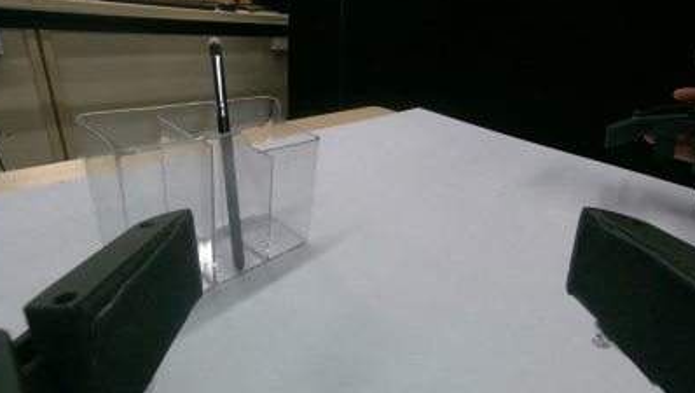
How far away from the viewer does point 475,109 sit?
1.28 m

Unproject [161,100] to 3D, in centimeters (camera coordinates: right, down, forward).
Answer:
(-73.0, -37.7, 148.0)

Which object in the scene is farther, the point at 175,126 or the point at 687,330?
the point at 175,126

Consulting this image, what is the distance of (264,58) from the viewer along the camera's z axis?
1802mm

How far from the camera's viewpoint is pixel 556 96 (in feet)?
3.64

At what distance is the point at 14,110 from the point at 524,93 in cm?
154.2

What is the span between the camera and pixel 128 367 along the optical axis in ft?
0.20

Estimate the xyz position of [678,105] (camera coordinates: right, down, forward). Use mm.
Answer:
(365, -100, 416)

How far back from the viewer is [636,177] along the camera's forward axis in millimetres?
549

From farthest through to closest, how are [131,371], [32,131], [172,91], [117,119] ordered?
[172,91]
[32,131]
[117,119]
[131,371]

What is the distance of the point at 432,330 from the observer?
23.5cm

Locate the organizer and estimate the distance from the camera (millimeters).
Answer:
(264,189), 237 millimeters

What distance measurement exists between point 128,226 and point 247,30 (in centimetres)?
120.1

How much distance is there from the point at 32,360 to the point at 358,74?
1.61m

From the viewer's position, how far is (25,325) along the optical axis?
197 mm

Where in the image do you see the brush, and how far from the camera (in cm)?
[224, 152], 20.4 cm

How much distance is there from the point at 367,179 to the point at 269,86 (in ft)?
5.31

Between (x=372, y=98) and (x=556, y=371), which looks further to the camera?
(x=372, y=98)

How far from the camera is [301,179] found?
0.26 metres
